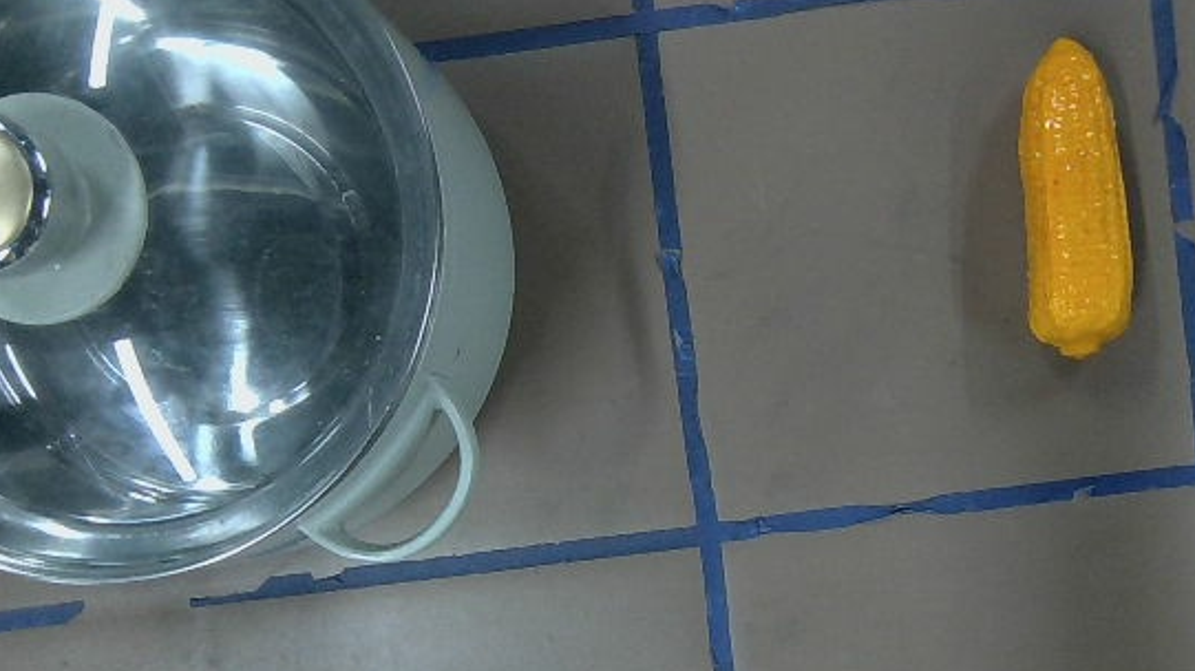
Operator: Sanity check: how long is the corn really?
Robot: Roughly 139 mm at its longest.
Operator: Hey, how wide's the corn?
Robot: roughly 43 mm
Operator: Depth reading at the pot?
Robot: It's roughly 371 mm from the lens.
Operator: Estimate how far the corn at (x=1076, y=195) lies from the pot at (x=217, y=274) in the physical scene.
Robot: About 345 mm apart.
